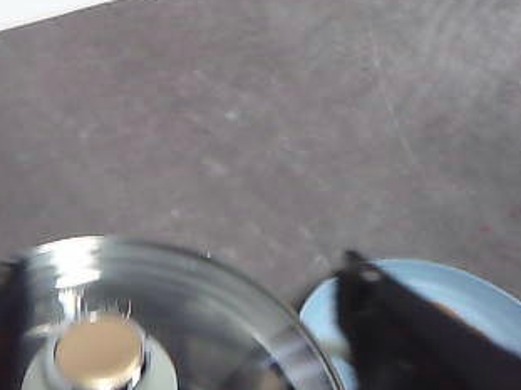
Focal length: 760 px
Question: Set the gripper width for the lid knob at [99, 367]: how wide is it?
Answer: 3.8 cm

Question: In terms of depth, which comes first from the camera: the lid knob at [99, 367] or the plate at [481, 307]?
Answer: the lid knob

